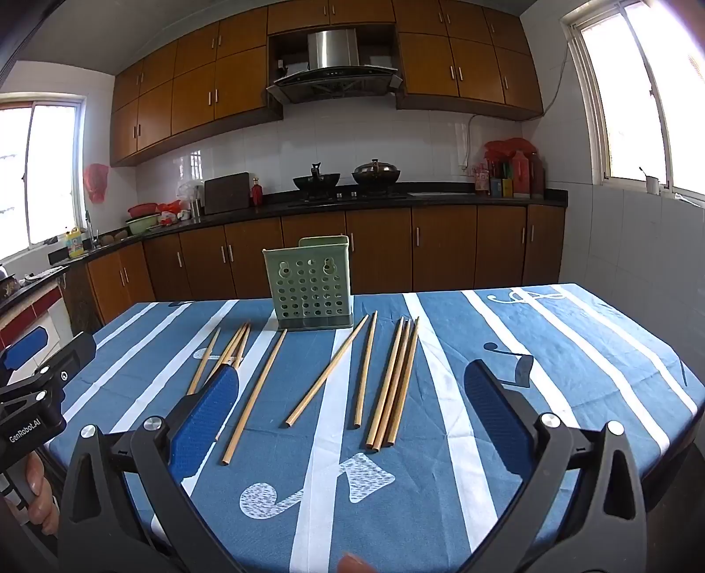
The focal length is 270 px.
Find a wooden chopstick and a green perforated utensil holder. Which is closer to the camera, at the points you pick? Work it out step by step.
Wooden chopstick: pixel (307, 399), depth ≈ 28.4 cm
Green perforated utensil holder: pixel (309, 275), depth ≈ 41.1 cm
Depths: 28.4 < 41.1
Answer: wooden chopstick
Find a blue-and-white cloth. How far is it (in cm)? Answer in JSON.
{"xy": [302, 496], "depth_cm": 17.4}
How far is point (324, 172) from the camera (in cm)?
192.5
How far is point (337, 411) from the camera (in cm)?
27.3
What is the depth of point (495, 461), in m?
0.184
